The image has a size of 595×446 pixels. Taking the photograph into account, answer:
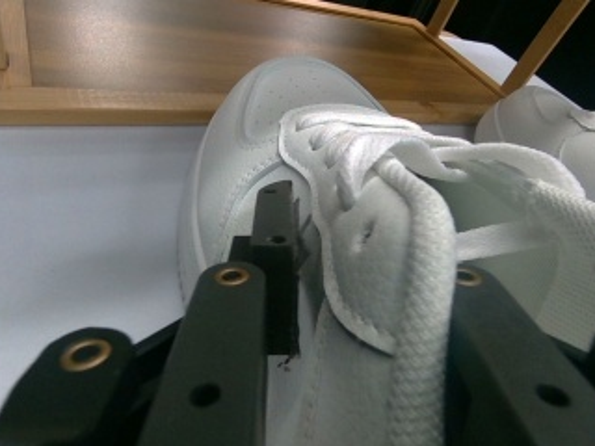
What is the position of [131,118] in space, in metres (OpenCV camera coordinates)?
(-0.089, -0.057, 0.217)

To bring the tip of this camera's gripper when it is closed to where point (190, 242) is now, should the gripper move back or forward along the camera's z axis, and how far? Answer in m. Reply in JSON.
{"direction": "forward", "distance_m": 0.040}

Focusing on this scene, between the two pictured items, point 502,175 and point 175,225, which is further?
point 175,225

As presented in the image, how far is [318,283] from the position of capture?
0.092 m

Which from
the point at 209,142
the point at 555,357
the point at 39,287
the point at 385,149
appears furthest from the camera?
the point at 209,142

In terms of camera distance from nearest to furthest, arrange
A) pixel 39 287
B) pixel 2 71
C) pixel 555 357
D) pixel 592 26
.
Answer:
pixel 555 357 < pixel 39 287 < pixel 2 71 < pixel 592 26

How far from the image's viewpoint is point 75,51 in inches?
9.53

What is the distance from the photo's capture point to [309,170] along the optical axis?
0.119m

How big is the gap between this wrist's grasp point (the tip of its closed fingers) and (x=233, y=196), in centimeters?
4.0

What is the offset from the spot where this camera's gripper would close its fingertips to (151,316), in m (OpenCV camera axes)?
(-0.059, 0.039, 0.041)

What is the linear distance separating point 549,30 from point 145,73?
0.384 metres

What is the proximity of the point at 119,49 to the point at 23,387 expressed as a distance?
0.851 ft

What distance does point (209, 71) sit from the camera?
275mm

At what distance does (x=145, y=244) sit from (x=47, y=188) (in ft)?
0.164

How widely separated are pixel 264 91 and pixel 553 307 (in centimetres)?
13.2

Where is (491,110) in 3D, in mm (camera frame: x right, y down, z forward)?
(155, -90, 320)

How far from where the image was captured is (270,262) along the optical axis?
0.274 feet

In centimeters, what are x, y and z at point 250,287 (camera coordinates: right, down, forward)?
(-0.9, 1.2, 7.3)

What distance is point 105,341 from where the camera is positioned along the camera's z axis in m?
0.062

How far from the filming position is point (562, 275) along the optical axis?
0.288 ft

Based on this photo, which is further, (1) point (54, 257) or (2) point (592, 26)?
(2) point (592, 26)

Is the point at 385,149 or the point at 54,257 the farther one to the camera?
the point at 54,257

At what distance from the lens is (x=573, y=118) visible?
257 mm

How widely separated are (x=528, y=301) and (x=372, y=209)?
45 millimetres

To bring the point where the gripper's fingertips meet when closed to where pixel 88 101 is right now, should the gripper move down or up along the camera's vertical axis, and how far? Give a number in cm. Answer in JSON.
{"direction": "up", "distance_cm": 5.8}

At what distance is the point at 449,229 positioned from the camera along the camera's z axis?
77 mm

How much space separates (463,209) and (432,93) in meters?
0.303
